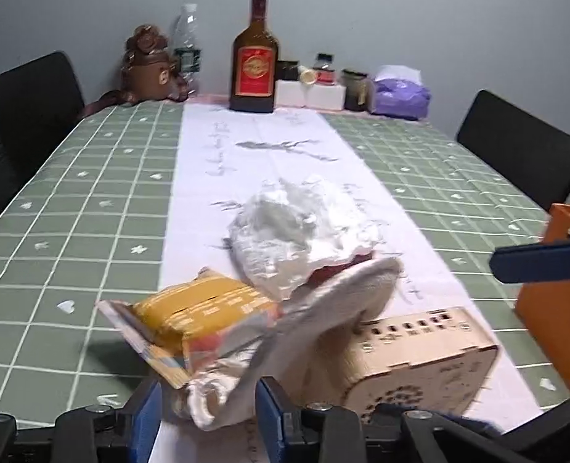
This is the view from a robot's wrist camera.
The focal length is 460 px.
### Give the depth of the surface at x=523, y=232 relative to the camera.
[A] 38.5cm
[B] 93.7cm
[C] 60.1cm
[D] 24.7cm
[C]

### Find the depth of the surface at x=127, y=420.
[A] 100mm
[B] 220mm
[A]

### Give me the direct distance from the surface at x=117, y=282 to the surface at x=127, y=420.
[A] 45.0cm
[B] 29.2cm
[B]

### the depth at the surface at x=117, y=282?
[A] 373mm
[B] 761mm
[A]

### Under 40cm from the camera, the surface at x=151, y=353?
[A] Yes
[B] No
[A]

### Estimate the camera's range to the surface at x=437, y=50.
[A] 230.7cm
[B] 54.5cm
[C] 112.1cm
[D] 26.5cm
[C]

